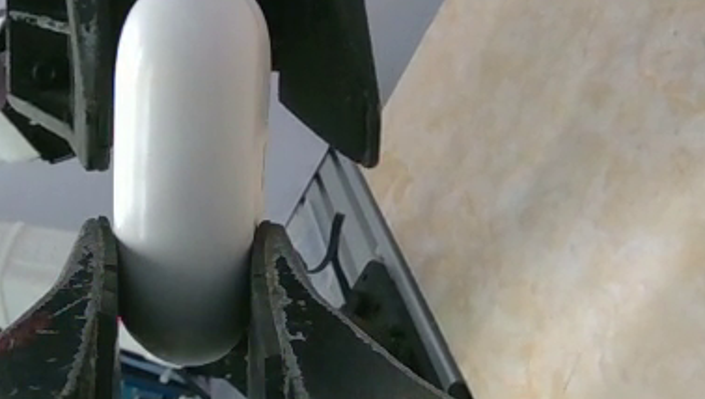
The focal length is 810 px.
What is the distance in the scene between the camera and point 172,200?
12.4 cm

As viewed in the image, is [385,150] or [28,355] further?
[385,150]

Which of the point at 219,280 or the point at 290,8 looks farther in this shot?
the point at 290,8

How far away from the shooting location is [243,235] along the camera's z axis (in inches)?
5.10

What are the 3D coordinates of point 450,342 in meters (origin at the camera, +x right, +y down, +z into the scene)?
(0.056, 0.085, 0.510)

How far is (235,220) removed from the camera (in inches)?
5.04

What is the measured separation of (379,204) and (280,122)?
0.173 m

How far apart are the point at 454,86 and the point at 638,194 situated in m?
0.234

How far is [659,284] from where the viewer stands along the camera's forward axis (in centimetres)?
38.3

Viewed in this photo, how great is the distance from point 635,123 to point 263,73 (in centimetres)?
33.9

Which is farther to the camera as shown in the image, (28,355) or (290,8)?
(290,8)

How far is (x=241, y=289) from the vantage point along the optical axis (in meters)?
0.132

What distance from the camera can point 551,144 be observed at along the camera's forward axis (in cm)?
49.0

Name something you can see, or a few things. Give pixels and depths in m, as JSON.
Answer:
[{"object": "case", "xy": [185, 168], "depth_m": 0.123}]

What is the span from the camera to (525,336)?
1.482 ft

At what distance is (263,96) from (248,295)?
3.3cm

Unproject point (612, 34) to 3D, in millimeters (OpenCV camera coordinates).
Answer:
(144, -94, 474)

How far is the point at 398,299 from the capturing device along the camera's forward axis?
1.869 ft
